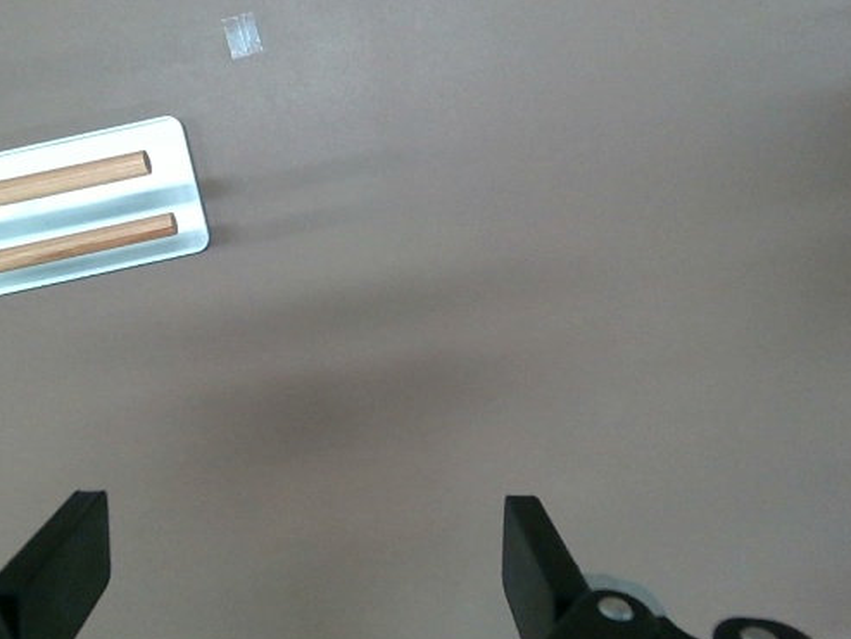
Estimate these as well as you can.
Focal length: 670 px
What's the left-right, up-down, front-back correction to get the jaws on the white tray at (170, 190)? Report lengths in centimeters. Leave out the unit. Count left and up and forward as positive. (12.9, 8.0, 35.8)
